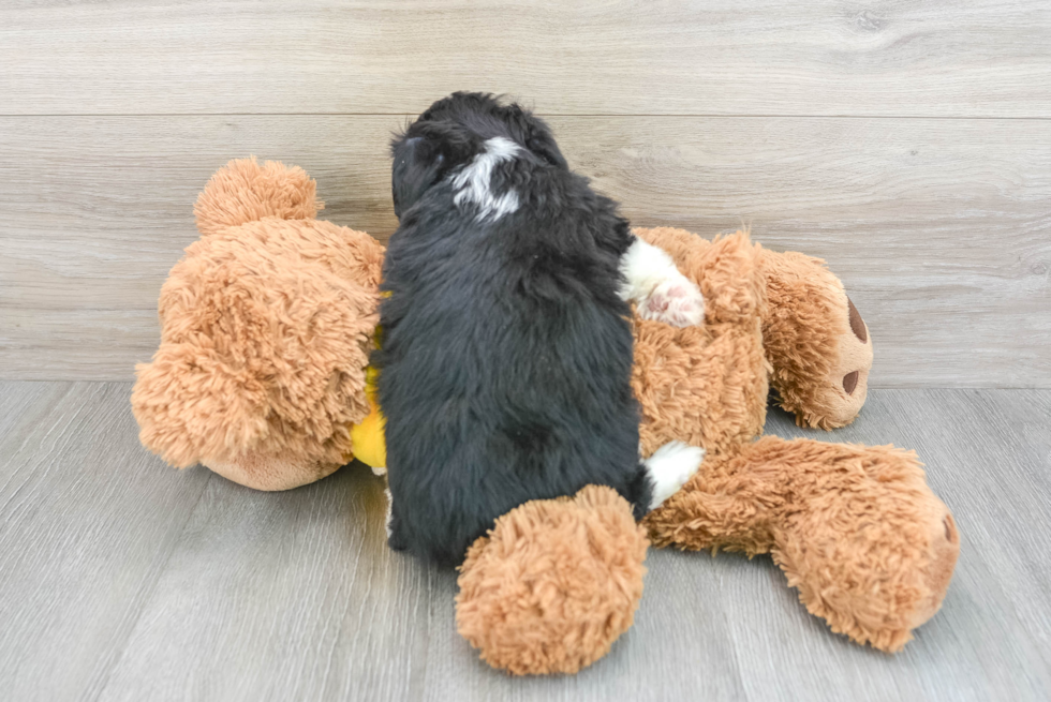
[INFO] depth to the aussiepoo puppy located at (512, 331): 63.3cm
